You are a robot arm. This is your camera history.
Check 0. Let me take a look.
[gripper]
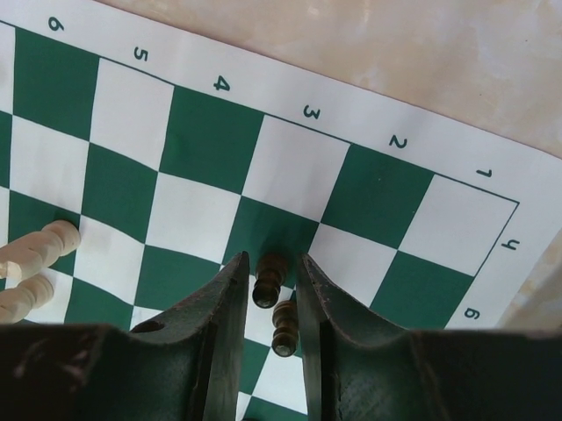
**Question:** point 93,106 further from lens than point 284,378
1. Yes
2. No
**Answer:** 2

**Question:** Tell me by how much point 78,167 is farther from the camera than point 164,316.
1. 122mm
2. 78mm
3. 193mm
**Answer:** 2

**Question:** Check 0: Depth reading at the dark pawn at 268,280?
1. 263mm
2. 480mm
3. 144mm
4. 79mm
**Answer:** 3

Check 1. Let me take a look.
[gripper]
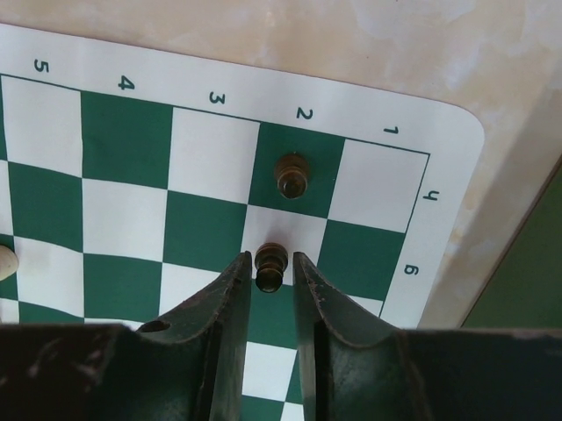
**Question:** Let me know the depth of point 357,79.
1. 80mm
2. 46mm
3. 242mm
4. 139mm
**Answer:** 4

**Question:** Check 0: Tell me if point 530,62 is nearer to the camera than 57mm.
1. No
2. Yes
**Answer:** 1

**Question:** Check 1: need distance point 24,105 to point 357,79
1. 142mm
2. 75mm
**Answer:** 1

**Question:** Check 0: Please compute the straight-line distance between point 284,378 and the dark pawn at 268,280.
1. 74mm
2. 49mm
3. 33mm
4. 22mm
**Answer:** 1

